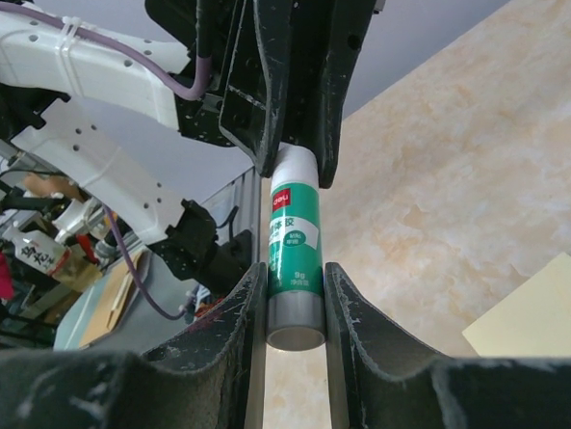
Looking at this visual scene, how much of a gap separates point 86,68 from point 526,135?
44.5cm

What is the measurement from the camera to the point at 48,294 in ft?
11.50

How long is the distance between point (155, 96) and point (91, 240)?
0.94 meters

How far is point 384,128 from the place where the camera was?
64.5 cm

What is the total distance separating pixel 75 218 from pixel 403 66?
1.20 meters

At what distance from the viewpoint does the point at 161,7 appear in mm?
304

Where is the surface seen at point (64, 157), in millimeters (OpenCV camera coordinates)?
(-240, -62, 467)

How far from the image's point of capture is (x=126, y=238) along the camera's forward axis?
1.13 metres

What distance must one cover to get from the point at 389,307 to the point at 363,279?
5.8 cm

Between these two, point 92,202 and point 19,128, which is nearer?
point 19,128

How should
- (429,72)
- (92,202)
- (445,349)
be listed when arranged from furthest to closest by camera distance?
(92,202)
(429,72)
(445,349)

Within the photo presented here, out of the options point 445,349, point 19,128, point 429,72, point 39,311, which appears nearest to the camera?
point 445,349

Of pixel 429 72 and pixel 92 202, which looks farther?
pixel 92 202

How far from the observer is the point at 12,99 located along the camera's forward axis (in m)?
0.41

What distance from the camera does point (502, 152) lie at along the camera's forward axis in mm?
452

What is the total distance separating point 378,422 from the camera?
1.18 inches

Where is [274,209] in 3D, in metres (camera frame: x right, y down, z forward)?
(-0.004, -0.002, 0.156)

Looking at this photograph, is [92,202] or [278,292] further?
[92,202]

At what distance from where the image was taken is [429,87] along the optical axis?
0.64 m

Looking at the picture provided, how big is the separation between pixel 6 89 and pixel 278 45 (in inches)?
13.26

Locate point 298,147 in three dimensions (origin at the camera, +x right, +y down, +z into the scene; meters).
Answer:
(0.006, -0.028, 0.176)

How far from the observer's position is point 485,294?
14.25 inches

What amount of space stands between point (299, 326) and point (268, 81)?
0.12 metres
